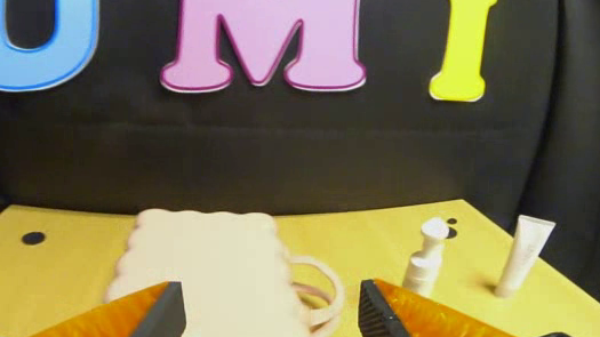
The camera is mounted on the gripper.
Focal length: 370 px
Of the pair the surface at (x=23, y=111) and the surface at (x=289, y=239), the one farther out is the surface at (x=289, y=239).
The surface at (x=241, y=74) lies at roughly 578 mm from the camera.
The range from the camera to the surface at (x=248, y=47) is 554 mm.
The surface at (x=513, y=111) lies at a distance from the surface at (x=529, y=165) of about 230 mm.
The surface at (x=149, y=73) has a depth from the camera of 539 mm.
The surface at (x=513, y=111) is at a depth of 786 mm.
